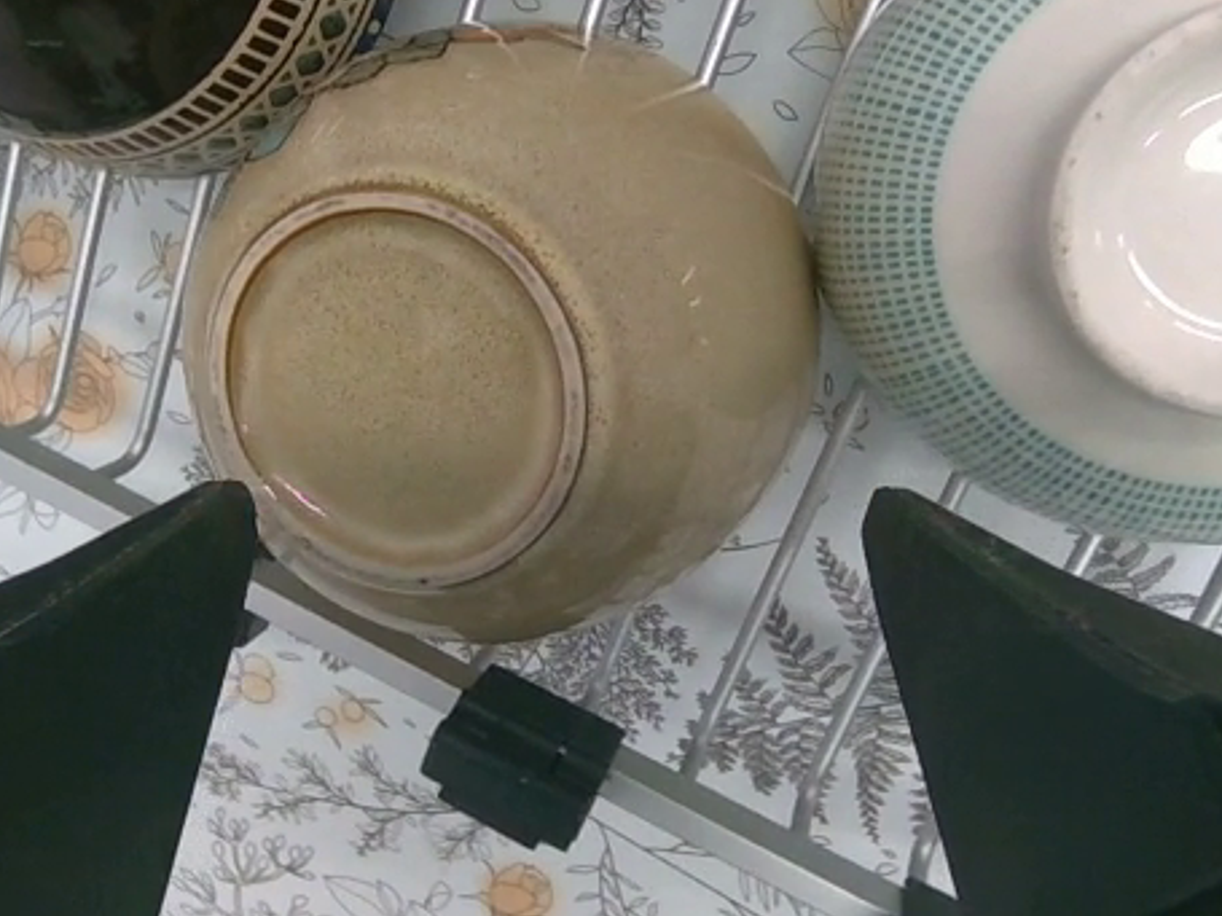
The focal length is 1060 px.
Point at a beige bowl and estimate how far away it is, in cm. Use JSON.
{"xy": [500, 331], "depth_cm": 14.5}
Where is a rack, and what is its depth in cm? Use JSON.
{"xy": [782, 855], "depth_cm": 18.6}
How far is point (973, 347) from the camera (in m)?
0.145
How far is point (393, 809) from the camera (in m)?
0.292
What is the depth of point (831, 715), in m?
0.251
